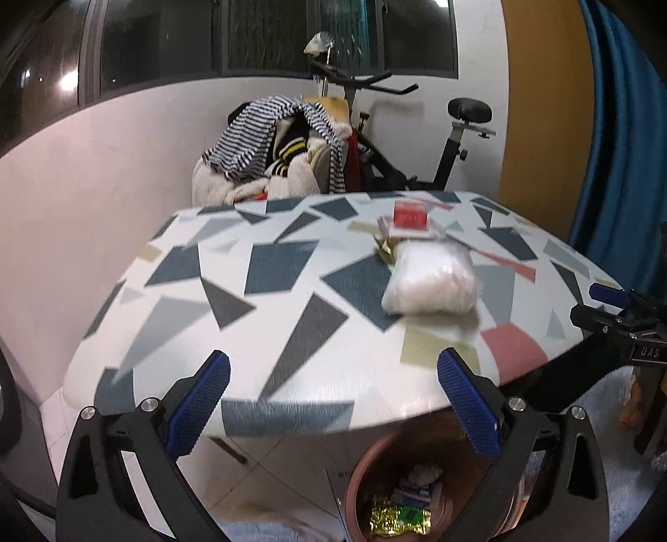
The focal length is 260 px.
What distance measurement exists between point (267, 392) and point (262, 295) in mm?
142

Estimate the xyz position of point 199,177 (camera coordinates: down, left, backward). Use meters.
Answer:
(-0.403, 0.532, -0.882)

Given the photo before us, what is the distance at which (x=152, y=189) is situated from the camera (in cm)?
84.7

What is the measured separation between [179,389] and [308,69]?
204.5 cm

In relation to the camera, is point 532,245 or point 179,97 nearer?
point 532,245

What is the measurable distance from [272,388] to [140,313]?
0.239 metres

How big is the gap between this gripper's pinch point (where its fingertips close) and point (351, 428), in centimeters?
11.0

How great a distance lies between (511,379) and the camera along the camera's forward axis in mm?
206

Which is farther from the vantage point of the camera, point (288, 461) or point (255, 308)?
point (288, 461)

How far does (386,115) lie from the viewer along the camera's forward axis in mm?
1261

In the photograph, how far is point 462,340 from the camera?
246mm

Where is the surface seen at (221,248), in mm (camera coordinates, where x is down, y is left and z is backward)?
(-51, 199, -434)

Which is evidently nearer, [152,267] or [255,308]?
[255,308]

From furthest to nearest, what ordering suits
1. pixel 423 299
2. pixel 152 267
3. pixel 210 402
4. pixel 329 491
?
pixel 329 491, pixel 152 267, pixel 423 299, pixel 210 402

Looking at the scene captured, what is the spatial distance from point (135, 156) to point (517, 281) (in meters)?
1.252

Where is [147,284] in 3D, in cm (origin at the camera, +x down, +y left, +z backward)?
(1.2, 30.8, -34.9)

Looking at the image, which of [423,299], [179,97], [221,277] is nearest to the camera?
[423,299]

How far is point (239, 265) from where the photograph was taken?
0.384m

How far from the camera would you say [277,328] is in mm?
275

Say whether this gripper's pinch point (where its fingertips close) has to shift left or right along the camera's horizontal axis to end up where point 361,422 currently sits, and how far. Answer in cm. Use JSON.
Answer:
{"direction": "right", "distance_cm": 2.5}

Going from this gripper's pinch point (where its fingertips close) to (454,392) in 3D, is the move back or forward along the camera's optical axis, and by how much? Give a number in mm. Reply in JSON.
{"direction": "back", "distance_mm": 38}

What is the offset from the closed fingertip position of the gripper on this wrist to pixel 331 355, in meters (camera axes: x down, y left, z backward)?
(0.042, 0.000, -0.114)

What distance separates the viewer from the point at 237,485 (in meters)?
0.465

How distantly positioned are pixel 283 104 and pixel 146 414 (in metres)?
1.028

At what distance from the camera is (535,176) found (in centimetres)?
56.0

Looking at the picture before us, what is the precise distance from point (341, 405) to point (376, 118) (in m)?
1.554

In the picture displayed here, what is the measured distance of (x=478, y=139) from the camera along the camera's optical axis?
1026mm
